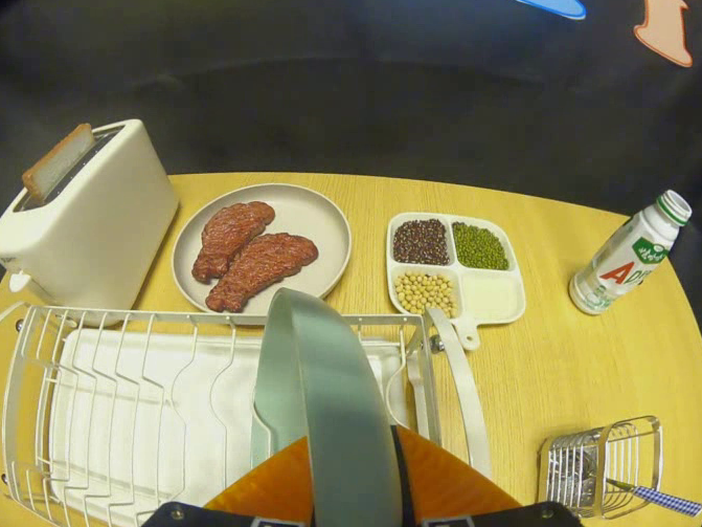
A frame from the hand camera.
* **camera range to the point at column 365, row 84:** 45.1 cm
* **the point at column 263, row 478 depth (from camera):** 8.5 cm
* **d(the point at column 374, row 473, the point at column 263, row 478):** 3.8 cm
